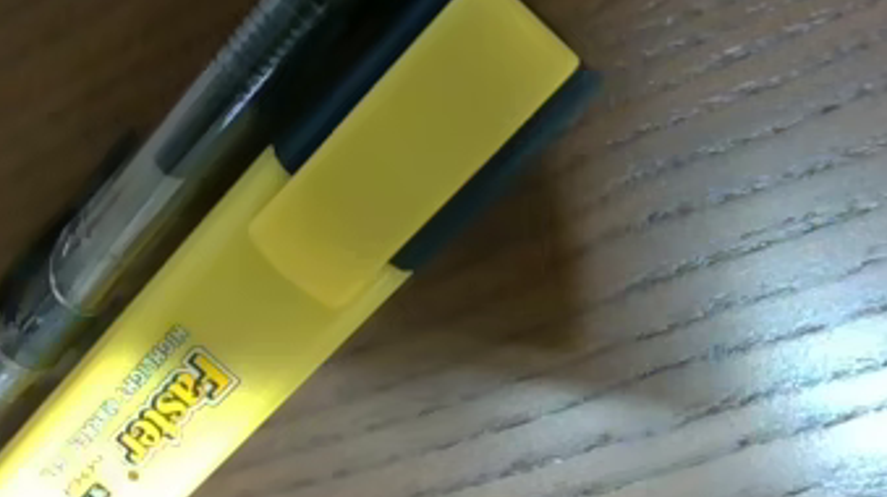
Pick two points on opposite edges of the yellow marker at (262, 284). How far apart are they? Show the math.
Physical size ≈ 2.4 cm
Opposite edges: (200, 222), (331, 353)
Apparent size = √((331 − 200)² + (353 − 222)²) = 185 px
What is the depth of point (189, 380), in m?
0.116
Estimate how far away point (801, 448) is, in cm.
12.0
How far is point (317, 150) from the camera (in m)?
0.101
